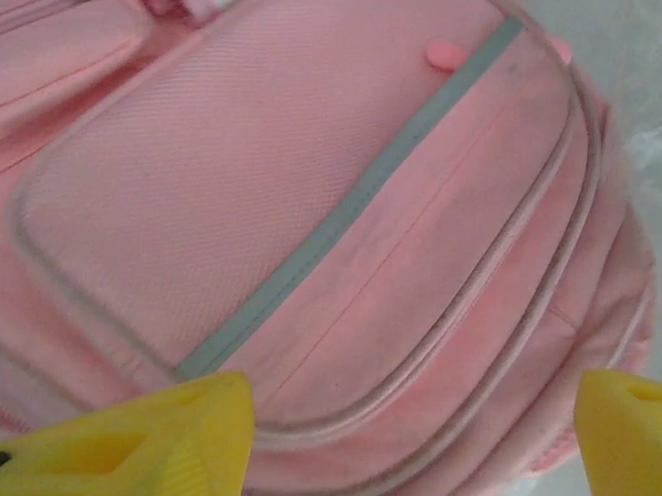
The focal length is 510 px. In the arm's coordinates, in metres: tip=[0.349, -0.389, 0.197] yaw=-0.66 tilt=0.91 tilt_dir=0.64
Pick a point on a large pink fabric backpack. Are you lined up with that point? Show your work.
Large pink fabric backpack: pixel (316, 183)
Spot straight below the gripper: (335, 404)
Error right in the picture ≈ -0.011 m
Error up in the picture ≈ 0.083 m
Picture right, in the arm's axes = (cos(yaw), sin(yaw)) = (cos(-0.66), sin(-0.66)) = (0.790, -0.613)
Picture up, in the arm's axes = (-sin(yaw), cos(yaw)) = (0.613, 0.790)
Move = error right × picture right + error up × picture up = -0.011 × (0.790, -0.613) + 0.083 × (0.613, 0.790) = (0.042, 0.072) m
Target = tip + move = (0.349, -0.389) + (0.042, 0.072) = (0.391, -0.317) m
Distance to move = √(0.042² + 0.072²) = 0.083 m
Lined up (within 0.02 m)? 0.083 ≥ 0.02, so no
